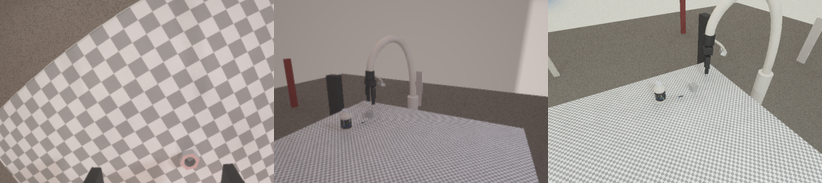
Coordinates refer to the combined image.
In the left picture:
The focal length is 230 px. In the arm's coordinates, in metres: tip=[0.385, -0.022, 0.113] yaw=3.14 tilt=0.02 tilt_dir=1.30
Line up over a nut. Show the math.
Nut: at (190, 163)
Spot straight below the gripper: (162, 155)
Gap right in the image: about 0.021 m
Gap up in the image: about -0.007 m
Image right, in the arm's axes = (cos(yaw), sin(yaw)) = (cos(3.14), sin(3.14)) = (-1.000, 0.002)
Image up, in the arm's axes = (-sin(yaw), cos(yaw)) = (-0.002, -1.000)
Move = gap right * image right + gap up * image up = 0.021 * (-1.000, 0.002) + (-0.007) * (-0.002, -1.000) = (-0.021, 0.007) m
Target = tip + move = (0.385, -0.022) + (-0.021, 0.007) = (0.364, -0.015) m
Distance to move = sqrt((-0.021)^2 + 0.007^2) = 0.022 m
Lined up already (within 0.02 m)? 0.022 >= 0.02, so no
